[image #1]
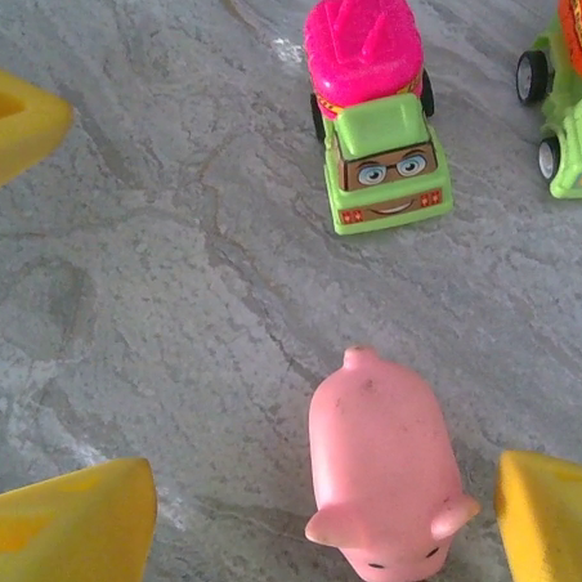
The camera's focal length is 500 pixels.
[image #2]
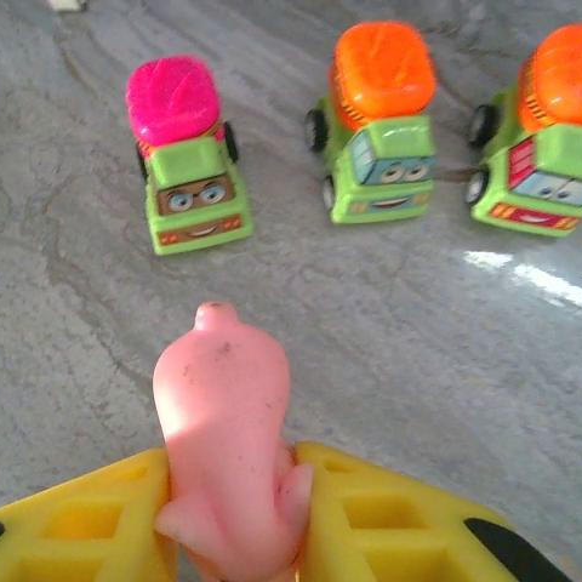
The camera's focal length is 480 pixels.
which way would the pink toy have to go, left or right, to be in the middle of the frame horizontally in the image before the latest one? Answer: Left
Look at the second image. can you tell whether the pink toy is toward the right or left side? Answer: Left
